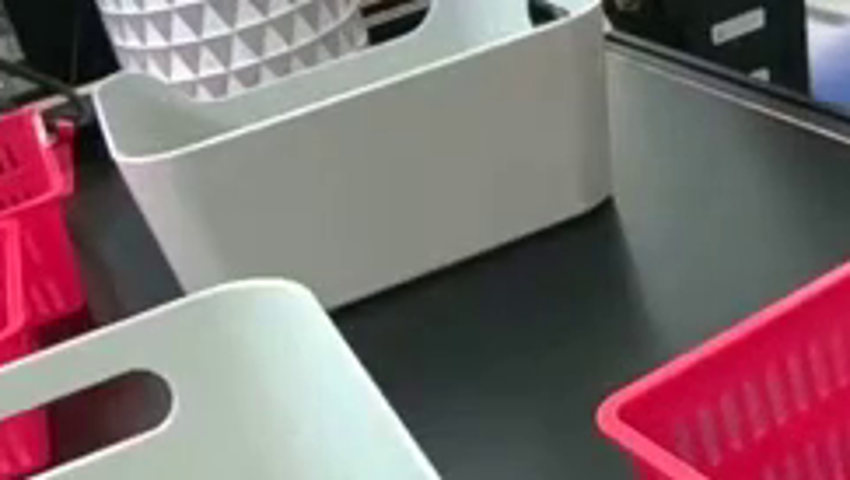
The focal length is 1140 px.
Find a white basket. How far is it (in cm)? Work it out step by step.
Location: (365, 169)
Endpoints: (147, 217), (599, 68)
Size in pixels = sqrt((599 - 147)^2 + (217 - 68)^2) = 476 px
Real size: about 20.8 cm
Distance = focal length * real size / size in pixels = 1140 * 20.8 / 476 = 49.8 cm
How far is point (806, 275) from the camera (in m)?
0.459
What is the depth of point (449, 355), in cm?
46.4
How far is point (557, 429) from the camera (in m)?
0.413
